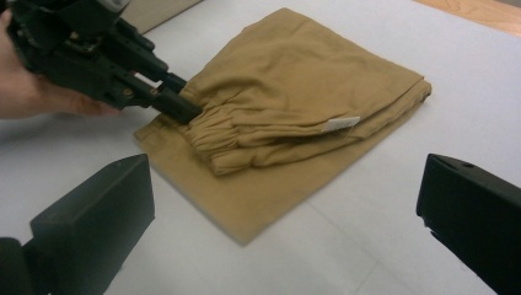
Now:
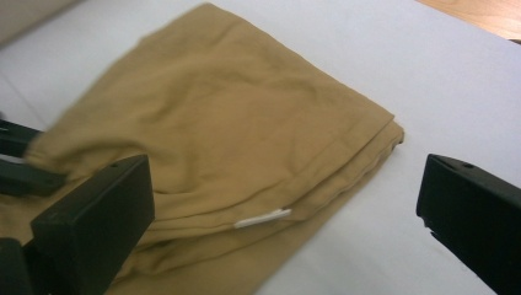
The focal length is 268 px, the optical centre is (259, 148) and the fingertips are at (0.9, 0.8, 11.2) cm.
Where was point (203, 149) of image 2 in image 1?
[291, 95]
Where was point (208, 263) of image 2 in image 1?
[299, 162]
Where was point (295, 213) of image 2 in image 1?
[358, 130]
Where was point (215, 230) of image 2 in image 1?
[308, 134]
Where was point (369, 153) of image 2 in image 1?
[407, 97]
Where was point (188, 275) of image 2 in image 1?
[286, 169]
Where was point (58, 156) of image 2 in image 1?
[204, 90]
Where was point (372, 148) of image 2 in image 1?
[409, 94]
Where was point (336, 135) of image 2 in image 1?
[382, 88]
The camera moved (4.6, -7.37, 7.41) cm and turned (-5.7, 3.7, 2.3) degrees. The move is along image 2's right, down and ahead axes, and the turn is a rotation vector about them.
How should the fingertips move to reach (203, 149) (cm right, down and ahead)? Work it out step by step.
Same point in image 1: (291, 95)
Lens distortion: small
With the camera's turn undone = (291, 95) rotated by (5.7, -3.7, -2.3) degrees = (271, 66)
Disparity in y = 66 - 149 = -83 px
Pixels from centre = 66 - 148 = -82 px
Depth = (focal length * move down - pixels from centre * move ahead) / disparity = (268 * (-7.37) - (-82) * 7.41) / (-83) = (-1975.16 - (-607.62)) / (-83) = -1367.54 / (-83) = 16.5 cm
Right of the camera = (x - centre x) * depth / focal length = (203 - 259) * 16.5 / 268 = -3.4 cm
Down from the camera = (y - centre y) * depth / focal length = (149 - 148) * 16.5 / 268 = 0.1 cm
From the fingertips = (right, down, depth) - fingertips = (-3.4, 0.1, 16.5) - (0.9, 0.8, 11.2) = (-4.3, -0.7, 5.3) cm
Between the fingers? no
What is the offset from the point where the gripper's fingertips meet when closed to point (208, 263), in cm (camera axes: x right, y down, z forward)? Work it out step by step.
Same point in image 1: (299, 162)
Lens distortion: small
With the camera's turn undone = (299, 162) rotated by (5.7, -3.7, -2.3) degrees = (281, 134)
Disparity in y = 134 - 263 = -129 px
Pixels from centre = 134 - 148 = -14 px
Depth = (focal length * move down - pixels from centre * move ahead) / disparity = (268 * (-7.37) - (-14) * 7.41) / (-129) = (-1975.16 - (-103.74)) / (-129) = -1871.42 / (-129) = 14.5 cm
Right of the camera = (x - centre x) * depth / focal length = (208 - 259) * 14.5 / 268 = -2.8 cm
Down from the camera = (y - centre y) * depth / focal length = (263 - 148) * 14.5 / 268 = 6.2 cm
From the fingertips = (right, down, depth) - fingertips = (-2.8, 6.2, 14.5) - (0.9, 0.8, 11.2) = (-3.7, 5.4, 3.3) cm
Between the fingers? no
